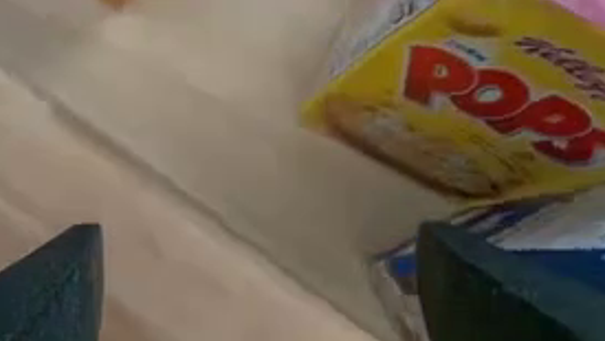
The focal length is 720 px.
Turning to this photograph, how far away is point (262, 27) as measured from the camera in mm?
255

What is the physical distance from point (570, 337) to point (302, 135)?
7.27 inches

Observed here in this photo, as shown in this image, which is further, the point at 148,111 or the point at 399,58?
the point at 148,111

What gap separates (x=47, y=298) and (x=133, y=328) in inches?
11.98

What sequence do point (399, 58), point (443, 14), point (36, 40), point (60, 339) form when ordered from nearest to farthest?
point (60, 339), point (443, 14), point (399, 58), point (36, 40)

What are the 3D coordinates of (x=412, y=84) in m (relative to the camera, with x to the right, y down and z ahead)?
(0.029, -0.024, 0.199)

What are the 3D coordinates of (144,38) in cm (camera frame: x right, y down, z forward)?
(-5.5, -4.6, 24.1)

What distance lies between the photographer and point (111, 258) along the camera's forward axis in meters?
0.368

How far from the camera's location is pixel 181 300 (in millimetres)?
378

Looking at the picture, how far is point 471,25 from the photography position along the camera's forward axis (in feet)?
0.539

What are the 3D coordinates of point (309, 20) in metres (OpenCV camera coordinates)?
(0.002, -0.055, 0.261)

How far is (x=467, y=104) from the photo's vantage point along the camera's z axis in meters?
0.198

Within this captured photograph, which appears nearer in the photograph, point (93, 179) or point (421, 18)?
point (421, 18)

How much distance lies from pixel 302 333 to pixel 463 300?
0.311m

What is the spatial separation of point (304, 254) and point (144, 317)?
15.5 cm

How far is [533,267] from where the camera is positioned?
0.093 metres

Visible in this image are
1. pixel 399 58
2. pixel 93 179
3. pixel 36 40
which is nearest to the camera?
pixel 399 58

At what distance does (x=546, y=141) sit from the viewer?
0.199 m

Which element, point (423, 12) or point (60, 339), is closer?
point (60, 339)

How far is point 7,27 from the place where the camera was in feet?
0.745

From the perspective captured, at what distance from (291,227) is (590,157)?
0.317ft

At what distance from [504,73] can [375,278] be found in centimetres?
9.9

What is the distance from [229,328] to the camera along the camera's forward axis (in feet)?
1.259
